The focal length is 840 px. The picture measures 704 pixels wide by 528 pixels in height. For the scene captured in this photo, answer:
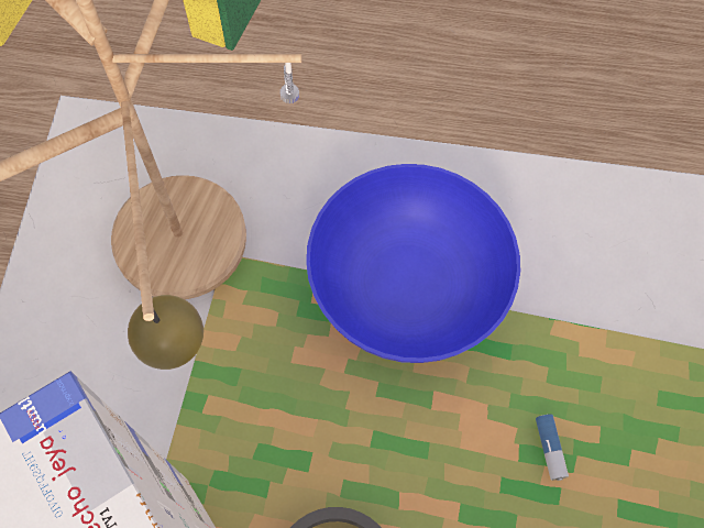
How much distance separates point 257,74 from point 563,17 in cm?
70.2

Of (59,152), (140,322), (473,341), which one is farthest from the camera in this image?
(473,341)

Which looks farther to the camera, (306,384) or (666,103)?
(666,103)

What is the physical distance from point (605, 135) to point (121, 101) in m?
1.436

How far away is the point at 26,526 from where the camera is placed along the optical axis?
1.120 feet

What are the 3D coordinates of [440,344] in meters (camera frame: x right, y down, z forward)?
(0.072, 0.066, 0.689)

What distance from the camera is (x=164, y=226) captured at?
28.80 inches

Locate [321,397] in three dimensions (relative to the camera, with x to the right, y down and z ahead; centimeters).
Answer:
(-2.5, 11.0, 69.1)

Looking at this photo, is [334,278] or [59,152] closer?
[59,152]

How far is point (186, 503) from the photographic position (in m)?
0.530

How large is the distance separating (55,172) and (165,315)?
0.393 m

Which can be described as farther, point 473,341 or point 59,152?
point 473,341

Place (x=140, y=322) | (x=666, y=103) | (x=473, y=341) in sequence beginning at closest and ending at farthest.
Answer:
(x=140, y=322)
(x=473, y=341)
(x=666, y=103)

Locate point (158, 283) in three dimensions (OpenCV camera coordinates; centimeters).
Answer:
(-16.3, 1.6, 71.1)

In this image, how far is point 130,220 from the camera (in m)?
0.733

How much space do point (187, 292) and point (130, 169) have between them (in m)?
0.240

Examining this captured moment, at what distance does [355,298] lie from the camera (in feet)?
2.355

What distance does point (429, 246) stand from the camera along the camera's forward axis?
74.0cm

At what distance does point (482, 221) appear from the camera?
2.356 ft

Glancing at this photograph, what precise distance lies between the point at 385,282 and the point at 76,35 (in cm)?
139.4

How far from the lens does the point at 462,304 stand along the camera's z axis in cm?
71.6

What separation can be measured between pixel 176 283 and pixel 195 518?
0.240m

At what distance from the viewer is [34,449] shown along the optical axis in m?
0.353
